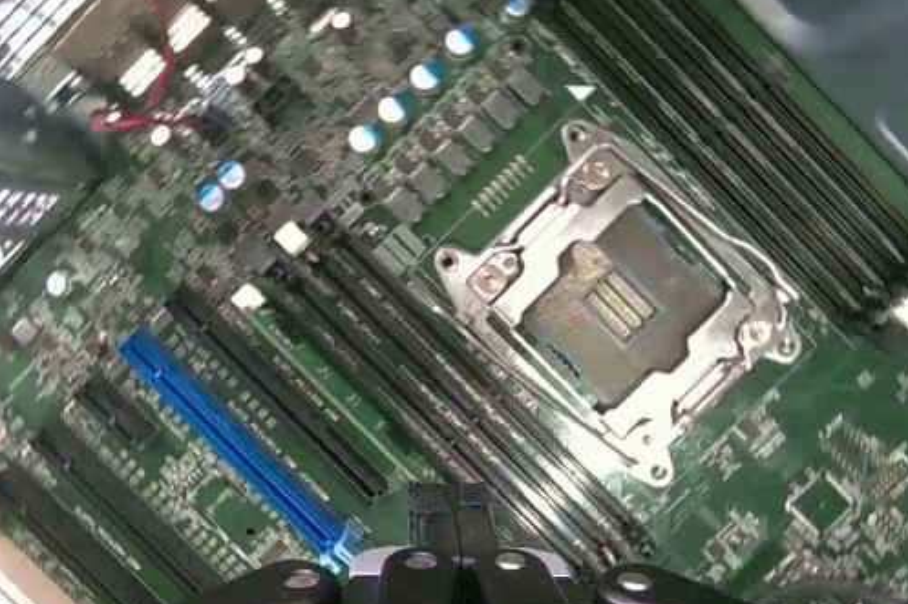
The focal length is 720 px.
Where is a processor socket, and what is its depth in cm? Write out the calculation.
Pixel: (614, 296)
Edge pixels: (537, 393), (698, 209)
Apparent size = sqrt((698 - 537)**2 + (393 - 209)**2) = 244 px
Real size ~ 7.6 cm
Depth = focal length * real size / apparent size = 720 * 7.6 / 244 = 22.4 cm
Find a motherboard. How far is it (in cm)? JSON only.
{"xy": [505, 214], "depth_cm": 22.7}
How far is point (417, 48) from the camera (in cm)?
22.5
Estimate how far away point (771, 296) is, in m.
0.223
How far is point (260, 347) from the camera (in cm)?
23.0
